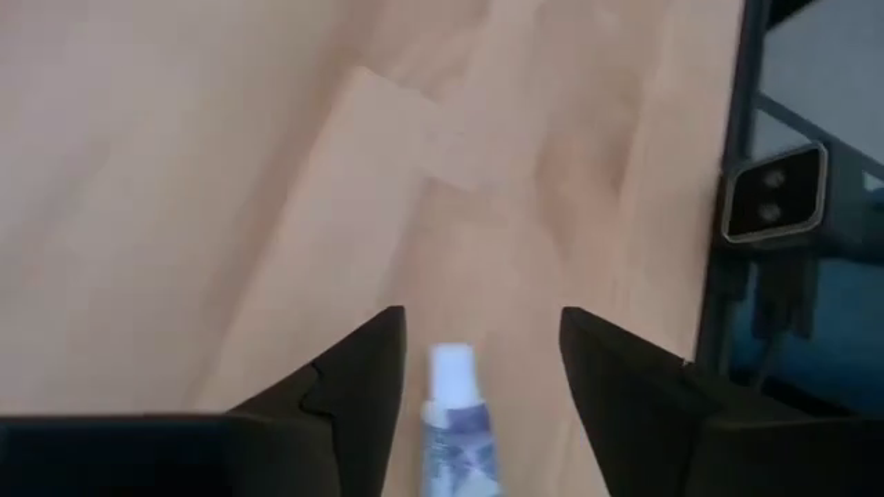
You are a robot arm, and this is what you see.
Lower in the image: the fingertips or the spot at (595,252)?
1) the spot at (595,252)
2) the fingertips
2

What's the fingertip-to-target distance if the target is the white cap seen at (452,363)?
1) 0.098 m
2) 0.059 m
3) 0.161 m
2

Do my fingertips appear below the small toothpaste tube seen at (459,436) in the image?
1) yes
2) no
2

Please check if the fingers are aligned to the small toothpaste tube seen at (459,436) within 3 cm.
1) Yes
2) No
2

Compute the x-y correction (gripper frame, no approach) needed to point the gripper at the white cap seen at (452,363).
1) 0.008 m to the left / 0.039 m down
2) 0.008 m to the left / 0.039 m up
1

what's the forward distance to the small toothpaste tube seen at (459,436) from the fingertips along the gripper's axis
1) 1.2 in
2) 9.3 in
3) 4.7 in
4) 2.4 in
1

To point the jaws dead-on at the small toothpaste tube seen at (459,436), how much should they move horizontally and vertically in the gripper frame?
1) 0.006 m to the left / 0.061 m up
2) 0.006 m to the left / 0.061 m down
2

